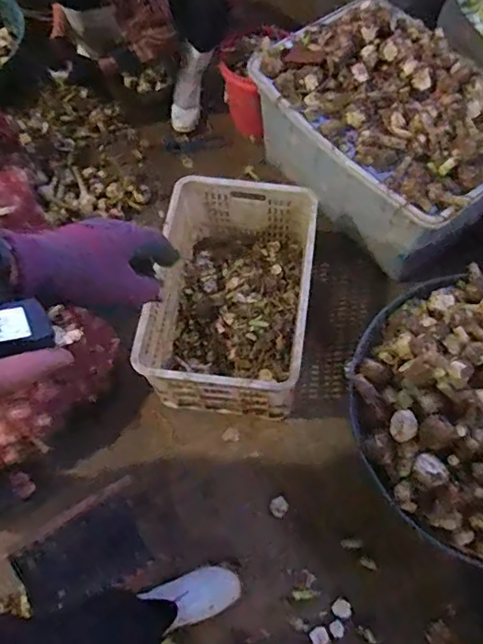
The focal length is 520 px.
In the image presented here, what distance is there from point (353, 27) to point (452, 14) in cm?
35.8

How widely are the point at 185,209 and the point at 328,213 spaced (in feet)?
1.321

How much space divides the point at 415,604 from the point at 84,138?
5.629 feet

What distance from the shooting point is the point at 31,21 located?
1.821m

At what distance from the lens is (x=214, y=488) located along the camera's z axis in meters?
1.300

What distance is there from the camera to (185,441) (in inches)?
53.45

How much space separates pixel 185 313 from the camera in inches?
55.70

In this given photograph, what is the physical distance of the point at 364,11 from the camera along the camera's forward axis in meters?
1.396

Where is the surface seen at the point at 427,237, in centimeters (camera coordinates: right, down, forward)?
(50.0, -22.7, 135.2)

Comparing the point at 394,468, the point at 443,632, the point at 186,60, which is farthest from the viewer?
the point at 186,60

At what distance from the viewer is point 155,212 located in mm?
1597

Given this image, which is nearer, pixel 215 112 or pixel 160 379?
pixel 160 379

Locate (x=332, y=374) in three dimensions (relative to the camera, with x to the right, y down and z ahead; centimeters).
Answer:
(25.5, 14.3, 142.3)

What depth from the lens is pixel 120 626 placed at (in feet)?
3.014

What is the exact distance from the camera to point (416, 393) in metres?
1.064

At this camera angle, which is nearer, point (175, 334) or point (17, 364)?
point (17, 364)

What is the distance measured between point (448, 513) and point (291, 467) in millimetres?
427

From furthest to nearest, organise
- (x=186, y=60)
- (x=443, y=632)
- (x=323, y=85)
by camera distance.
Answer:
(x=186, y=60) → (x=323, y=85) → (x=443, y=632)

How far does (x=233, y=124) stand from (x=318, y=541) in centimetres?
130.3

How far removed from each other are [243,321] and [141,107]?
995 millimetres

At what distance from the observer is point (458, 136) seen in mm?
1215

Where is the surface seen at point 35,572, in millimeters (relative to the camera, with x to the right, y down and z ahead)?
(-404, 494, 1064)

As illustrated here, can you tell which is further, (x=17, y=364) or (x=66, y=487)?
(x=66, y=487)
